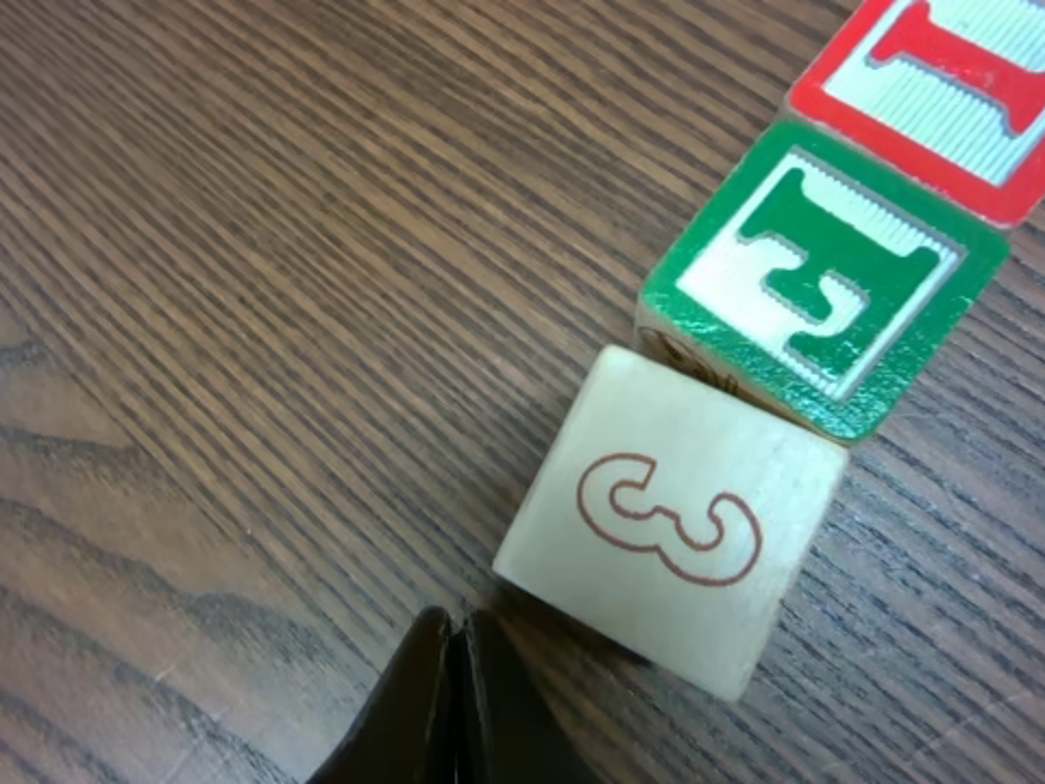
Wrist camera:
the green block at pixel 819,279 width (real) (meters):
0.030
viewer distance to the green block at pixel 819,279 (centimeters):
8.1
